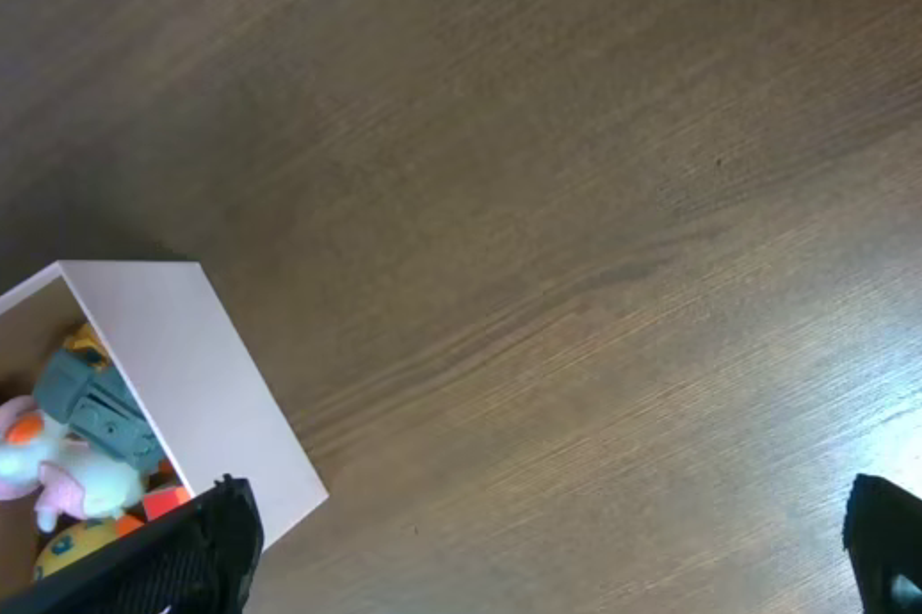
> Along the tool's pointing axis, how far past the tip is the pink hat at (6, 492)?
approx. 8.2 in
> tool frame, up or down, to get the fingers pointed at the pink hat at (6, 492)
down
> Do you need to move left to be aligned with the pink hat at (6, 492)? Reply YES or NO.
YES
